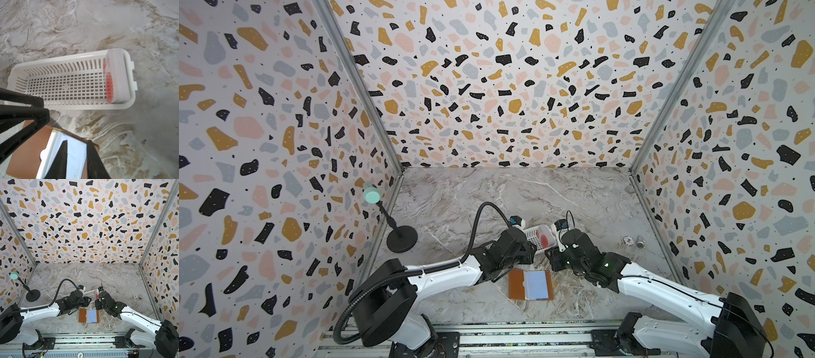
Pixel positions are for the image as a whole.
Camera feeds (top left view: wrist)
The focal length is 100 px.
Is my end effector aligned on the white basket at (59, 59) inside 40 millimeters? True or false?

false

Estimate how much forward motion is left before the fingertips draw even with the white basket at (59, 59). Answer in mm. Leave out the unit.

161

